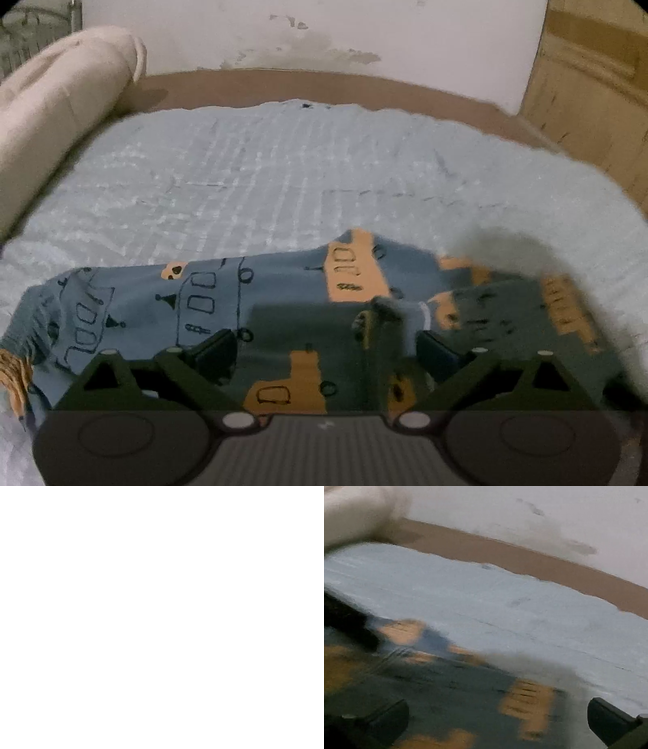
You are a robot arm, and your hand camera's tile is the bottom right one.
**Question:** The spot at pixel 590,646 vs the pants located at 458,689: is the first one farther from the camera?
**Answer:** Yes.

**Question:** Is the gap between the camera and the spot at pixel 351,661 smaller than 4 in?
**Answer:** No.

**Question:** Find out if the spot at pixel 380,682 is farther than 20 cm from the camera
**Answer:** Yes.

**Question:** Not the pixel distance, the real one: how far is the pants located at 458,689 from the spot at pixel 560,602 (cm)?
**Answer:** Approximately 35.1 cm.

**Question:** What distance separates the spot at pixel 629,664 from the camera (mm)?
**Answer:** Approximately 365 mm.

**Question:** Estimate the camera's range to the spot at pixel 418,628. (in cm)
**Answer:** Approximately 34.2 cm.

